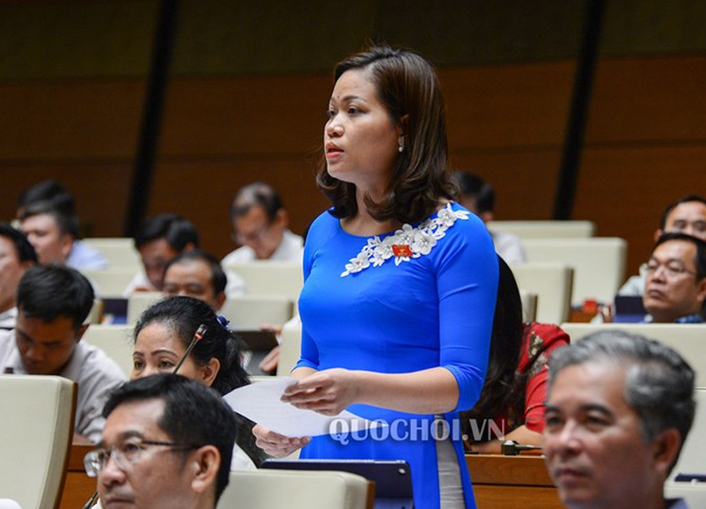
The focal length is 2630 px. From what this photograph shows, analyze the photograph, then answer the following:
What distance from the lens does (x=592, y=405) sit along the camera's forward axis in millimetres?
2983

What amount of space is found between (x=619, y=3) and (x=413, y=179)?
9.77 meters

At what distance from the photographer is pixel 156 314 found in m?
5.13

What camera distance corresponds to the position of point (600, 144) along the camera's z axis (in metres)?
13.8

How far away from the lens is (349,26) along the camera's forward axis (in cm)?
1480

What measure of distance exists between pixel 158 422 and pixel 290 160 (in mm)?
11402

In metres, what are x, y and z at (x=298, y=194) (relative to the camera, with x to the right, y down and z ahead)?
(-0.31, -0.34, 15.03)

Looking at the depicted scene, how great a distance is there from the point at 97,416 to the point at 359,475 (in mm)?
3473

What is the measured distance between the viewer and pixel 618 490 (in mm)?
2962

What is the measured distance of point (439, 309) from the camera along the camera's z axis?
394cm

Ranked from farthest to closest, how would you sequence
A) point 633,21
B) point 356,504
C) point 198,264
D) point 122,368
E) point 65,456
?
point 633,21
point 198,264
point 122,368
point 65,456
point 356,504

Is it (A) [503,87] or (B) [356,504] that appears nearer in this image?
(B) [356,504]

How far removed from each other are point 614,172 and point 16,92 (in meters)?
4.07

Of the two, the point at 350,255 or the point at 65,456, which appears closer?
the point at 350,255

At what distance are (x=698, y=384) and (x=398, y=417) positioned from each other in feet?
8.67

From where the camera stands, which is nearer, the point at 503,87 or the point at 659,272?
the point at 659,272

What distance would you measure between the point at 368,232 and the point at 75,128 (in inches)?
464

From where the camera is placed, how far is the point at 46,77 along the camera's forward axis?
1588cm

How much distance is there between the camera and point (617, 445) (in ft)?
9.67

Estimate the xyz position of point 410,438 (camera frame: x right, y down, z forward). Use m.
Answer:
(0.09, 0.28, 3.98)

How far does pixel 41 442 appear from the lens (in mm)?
5610

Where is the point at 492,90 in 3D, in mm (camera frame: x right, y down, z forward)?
(753, -886, 14231)

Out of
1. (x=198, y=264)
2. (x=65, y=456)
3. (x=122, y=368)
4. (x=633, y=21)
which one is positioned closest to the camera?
(x=65, y=456)
